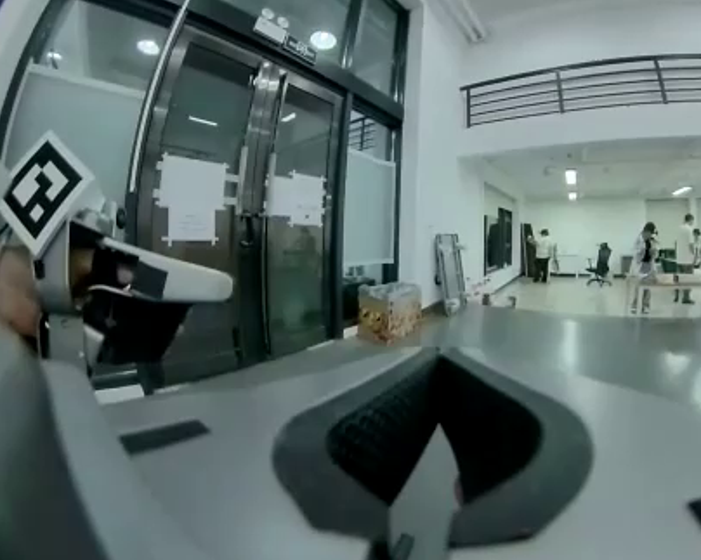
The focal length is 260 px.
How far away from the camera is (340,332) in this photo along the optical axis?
283.9 cm

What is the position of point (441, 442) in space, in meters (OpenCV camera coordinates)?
(0.424, 0.897, 1.302)

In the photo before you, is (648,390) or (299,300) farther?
(299,300)

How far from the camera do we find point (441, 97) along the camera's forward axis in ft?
10.34

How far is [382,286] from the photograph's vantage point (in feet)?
9.55

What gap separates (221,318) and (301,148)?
1.56 meters

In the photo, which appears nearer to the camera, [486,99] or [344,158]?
[344,158]

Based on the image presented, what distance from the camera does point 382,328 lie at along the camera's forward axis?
270.7 cm

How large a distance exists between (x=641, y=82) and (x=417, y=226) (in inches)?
155.15

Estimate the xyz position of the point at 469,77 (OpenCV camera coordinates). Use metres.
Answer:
(1.918, -3.589, 3.402)

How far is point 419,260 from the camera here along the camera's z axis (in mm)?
3268

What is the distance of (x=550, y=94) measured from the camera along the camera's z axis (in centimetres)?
247.5

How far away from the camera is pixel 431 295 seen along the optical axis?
355.8 centimetres

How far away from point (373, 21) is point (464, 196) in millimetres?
3136

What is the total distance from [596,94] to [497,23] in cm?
241.2

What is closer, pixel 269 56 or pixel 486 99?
pixel 269 56

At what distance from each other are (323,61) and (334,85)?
0.27 metres

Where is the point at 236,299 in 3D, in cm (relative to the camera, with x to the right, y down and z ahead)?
(-89.9, 16.7, 216.9)

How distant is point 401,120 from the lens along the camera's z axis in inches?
119.27

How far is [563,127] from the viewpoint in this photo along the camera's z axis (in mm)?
2379

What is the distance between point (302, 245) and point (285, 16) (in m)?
2.22
